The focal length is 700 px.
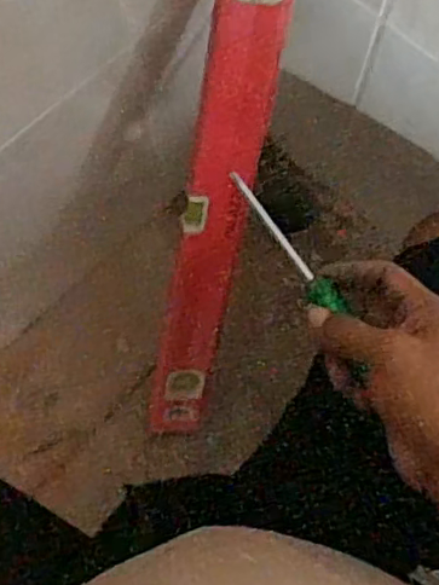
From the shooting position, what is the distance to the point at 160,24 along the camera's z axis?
0.570m

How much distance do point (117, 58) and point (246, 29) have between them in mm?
111

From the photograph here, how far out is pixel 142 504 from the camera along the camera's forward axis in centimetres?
62.7

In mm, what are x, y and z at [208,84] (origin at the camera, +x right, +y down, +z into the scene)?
(-9, -180, 582)

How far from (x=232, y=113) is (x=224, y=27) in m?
0.074

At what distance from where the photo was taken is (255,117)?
59.3 centimetres

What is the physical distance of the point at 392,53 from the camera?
0.624m

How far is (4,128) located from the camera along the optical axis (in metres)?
0.550

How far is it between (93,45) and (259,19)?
5.38 inches

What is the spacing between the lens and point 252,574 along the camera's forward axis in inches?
15.82

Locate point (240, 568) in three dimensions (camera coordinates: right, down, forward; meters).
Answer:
(0.011, 0.149, 0.409)

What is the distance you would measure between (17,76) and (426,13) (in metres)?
0.322

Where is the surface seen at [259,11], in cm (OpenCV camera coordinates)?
(3.3, -22.9, 54.3)

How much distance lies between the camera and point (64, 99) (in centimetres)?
57.1

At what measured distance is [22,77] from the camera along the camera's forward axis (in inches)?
20.76

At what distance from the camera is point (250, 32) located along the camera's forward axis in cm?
55.2
